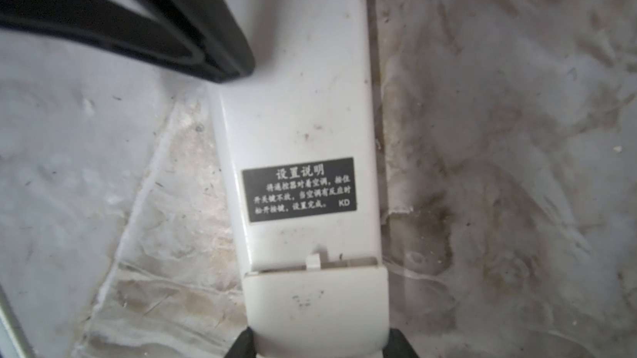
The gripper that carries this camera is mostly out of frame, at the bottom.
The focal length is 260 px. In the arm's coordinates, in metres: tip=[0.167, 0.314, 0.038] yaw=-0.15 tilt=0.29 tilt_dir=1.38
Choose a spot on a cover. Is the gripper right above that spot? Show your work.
Cover: pixel (317, 303)
Going straight down, the gripper lands at: (317, 344)
Offset right in the image ≈ -0.001 m
Offset up in the image ≈ 0.017 m
Image right, in the arm's axes = (cos(yaw), sin(yaw)) = (cos(-0.15), sin(-0.15)) = (0.989, -0.149)
Image up, in the arm's axes = (-sin(yaw), cos(yaw)) = (0.149, 0.989)
Move = offset right · image right + offset up · image up = -0.001 · (0.989, -0.149) + 0.017 · (0.149, 0.989) = (0.002, 0.017) m
New position = tip + move = (0.167, 0.314) + (0.002, 0.017) = (0.169, 0.331) m
Distance to move = √(0.002² + 0.017²) = 0.017 m
Lined up (within 0.02 m)? 0.017 < 0.02, so yes
